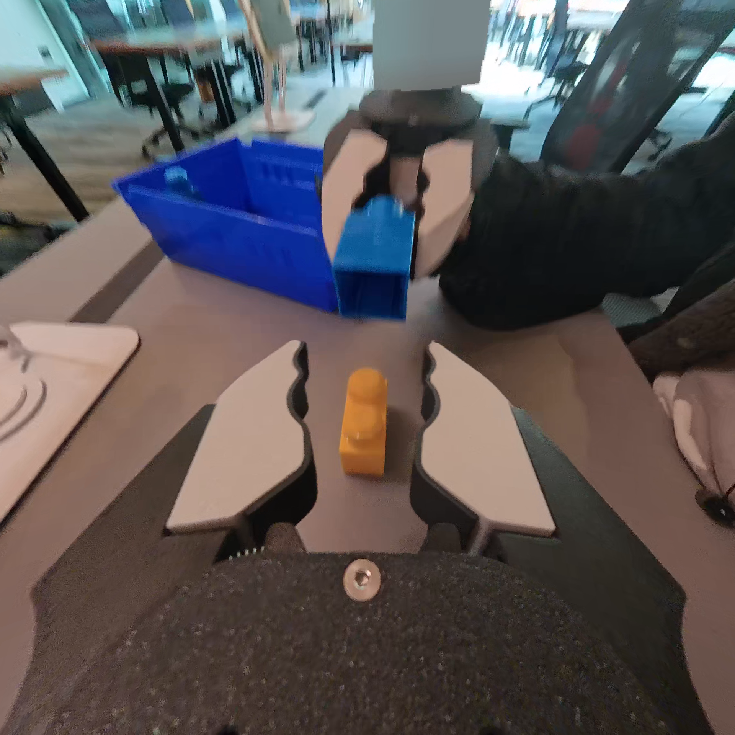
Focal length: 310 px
Is it the case that pixel (52, 43) lies farther from the camera than pixel (570, 73)? Write 1 for yes and 0 for no.
=> 1
What's the distance from my viewpoint to pixel (350, 342) (millimetres)? Number only.
=> 326
Distance of pixel (307, 214) from the lens (millimetres)? Number only.
=> 494
Tell which is farther away: pixel (173, 77) or pixel (175, 538).
=> pixel (173, 77)
I'd like the distance from the camera to pixel (319, 574). (Unit: millimetres) Number only.
=> 49
